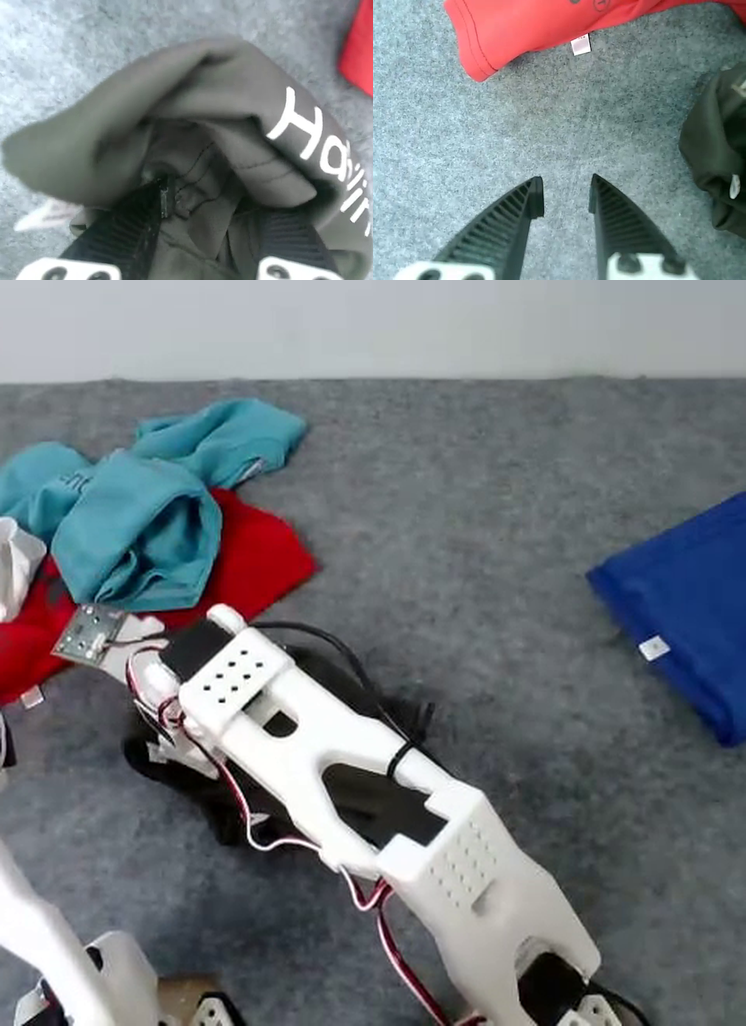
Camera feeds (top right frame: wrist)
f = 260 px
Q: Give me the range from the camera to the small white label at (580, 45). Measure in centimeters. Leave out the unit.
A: 21.2
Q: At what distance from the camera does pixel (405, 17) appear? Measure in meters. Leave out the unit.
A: 0.223
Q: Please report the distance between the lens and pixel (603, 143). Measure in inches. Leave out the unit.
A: 8.7
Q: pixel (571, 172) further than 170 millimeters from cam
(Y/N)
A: Y
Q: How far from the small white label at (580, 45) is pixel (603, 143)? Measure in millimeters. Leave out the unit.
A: 82
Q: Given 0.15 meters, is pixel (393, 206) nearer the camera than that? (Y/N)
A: N
